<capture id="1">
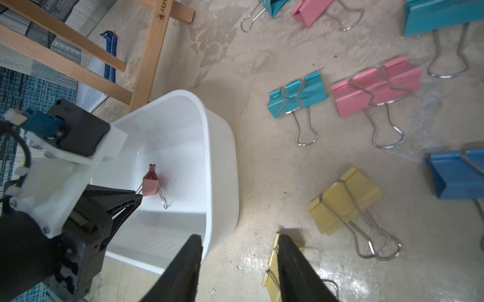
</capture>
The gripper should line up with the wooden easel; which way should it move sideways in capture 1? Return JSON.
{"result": "left"}
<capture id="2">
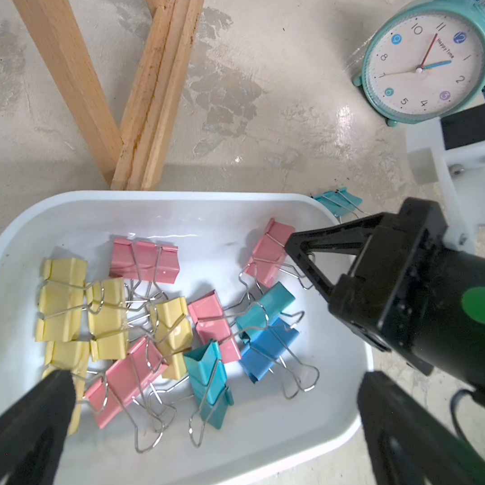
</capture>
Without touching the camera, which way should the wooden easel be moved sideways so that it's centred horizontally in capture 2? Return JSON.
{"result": "right"}
